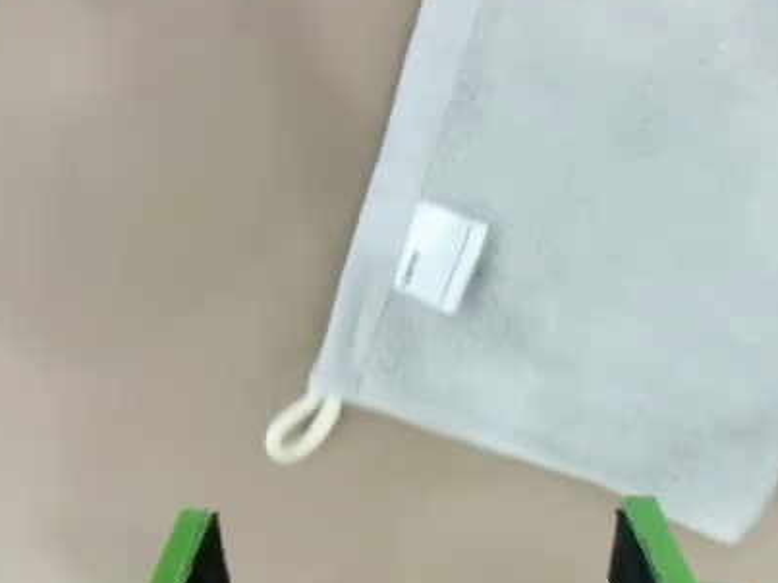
How far does the camera sit from the small square label at column 441, row 259?
A. 0.041 m
B. 0.073 m
C. 0.131 m
D. 0.235 m
Answer:
D. 0.235 m
The small square label at column 441, row 259 less wide than 0.047 m?
A. No
B. Yes
Answer:
B. Yes
